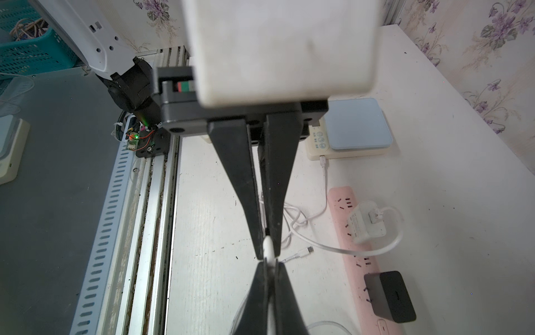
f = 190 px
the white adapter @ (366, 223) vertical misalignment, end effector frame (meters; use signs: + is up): -0.091
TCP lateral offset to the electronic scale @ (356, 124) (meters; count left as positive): -0.183
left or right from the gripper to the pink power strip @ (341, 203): right
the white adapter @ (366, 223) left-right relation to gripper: right
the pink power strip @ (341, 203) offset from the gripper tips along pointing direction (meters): 0.206
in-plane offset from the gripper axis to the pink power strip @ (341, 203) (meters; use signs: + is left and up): -0.124, -0.113
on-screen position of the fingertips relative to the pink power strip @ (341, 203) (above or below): below
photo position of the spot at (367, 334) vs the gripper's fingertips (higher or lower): lower
